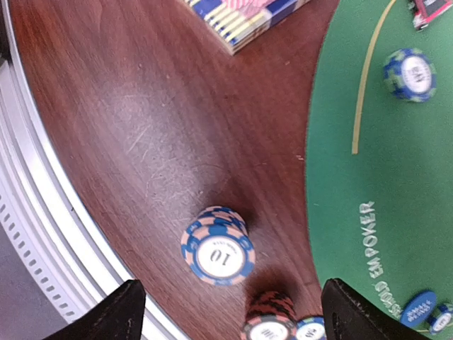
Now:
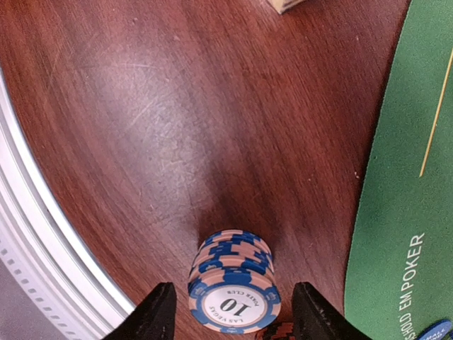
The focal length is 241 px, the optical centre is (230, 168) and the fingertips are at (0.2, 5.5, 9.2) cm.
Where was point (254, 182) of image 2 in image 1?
[225, 168]
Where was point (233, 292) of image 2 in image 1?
[217, 243]
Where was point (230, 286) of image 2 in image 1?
[214, 237]
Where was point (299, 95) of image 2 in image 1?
[250, 106]
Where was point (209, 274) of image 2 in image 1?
[198, 231]
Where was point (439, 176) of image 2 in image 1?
[373, 152]
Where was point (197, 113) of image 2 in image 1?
[184, 125]
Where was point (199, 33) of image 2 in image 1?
[182, 73]
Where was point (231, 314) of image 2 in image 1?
[219, 264]
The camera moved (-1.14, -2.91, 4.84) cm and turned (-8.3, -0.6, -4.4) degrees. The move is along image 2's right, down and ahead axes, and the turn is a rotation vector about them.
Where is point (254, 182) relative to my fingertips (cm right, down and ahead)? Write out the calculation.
Match in image 1: (225, 168)
Lens distortion: small
Corrected for the turn = (225, 168) rotated by (8.3, 0.6, 4.4) degrees = (229, 133)
Disparity in y = 133 - 182 = -49 px
Pixels from centre = 133 - 168 = -35 px
Depth = (focal length * move down - pixels from centre * move ahead) / disparity = (241 * (-2.91) - (-35) * 4.84) / (-49) = (-701.31 - (-169.4)) / (-49) = -531.91 / (-49) = 10.9 cm
Right of the camera = (x - centre x) * depth / focal length = (254 - 230) * 10.9 / 241 = 1.1 cm
Down from the camera = (y - centre y) * depth / focal length = (182 - 168) * 10.9 / 241 = 0.6 cm
From the fingertips = (right, down, depth) - fingertips = (1.1, 0.6, 10.9) - (0.2, 5.5, 9.2) = (0.9, -4.9, 1.7) cm
Between the fingers? no
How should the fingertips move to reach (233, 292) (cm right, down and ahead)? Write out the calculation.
Match in image 1: (217, 243)
Lens distortion: too large to triangulate
Depth by eye ~ 8.6 cm
Right of the camera ~ 0.2 cm
Down from the camera ~ 4.9 cm
From the fingertips = (right, down, depth) - fingertips = (0.2, 4.9, 8.6) - (0.2, 5.5, 9.2) = (0.0, -0.6, -0.6) cm
Between the fingers? yes
